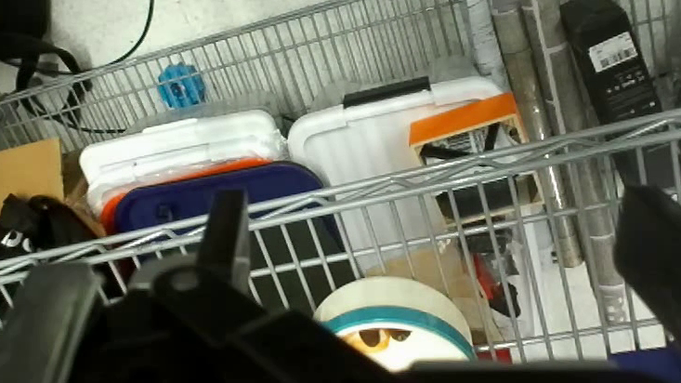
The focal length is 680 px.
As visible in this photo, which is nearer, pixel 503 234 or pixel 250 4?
pixel 503 234

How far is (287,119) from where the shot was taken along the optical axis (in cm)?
115.6

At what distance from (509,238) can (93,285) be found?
0.90 meters

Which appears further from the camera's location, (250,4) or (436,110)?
(250,4)

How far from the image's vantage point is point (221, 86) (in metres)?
1.18

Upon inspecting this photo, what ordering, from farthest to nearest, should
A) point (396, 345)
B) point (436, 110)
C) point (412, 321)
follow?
1. point (436, 110)
2. point (396, 345)
3. point (412, 321)

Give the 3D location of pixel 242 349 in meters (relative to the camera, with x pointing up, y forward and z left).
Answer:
(-0.020, 0.089, 0.013)

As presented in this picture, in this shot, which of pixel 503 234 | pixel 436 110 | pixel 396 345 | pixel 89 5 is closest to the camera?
pixel 396 345

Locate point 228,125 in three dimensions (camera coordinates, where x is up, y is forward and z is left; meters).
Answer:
(0.090, 0.924, 0.154)

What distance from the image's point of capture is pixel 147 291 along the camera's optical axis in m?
0.11

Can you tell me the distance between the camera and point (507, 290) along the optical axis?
3.011 ft

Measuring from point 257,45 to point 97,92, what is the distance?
33.7 centimetres

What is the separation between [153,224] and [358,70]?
41.9cm

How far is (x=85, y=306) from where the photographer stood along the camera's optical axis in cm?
10.5

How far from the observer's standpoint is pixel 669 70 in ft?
3.18

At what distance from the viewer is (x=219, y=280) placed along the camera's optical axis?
0.11 meters

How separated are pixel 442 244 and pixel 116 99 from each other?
0.67 meters

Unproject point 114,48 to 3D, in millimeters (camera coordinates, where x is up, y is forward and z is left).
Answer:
(261, 1215, 413)

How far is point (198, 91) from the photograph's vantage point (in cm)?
118.6

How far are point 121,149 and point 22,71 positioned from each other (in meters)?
0.34

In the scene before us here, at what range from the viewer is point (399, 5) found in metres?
1.05

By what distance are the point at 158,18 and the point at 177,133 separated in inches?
13.76

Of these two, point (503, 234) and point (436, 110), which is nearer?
point (436, 110)
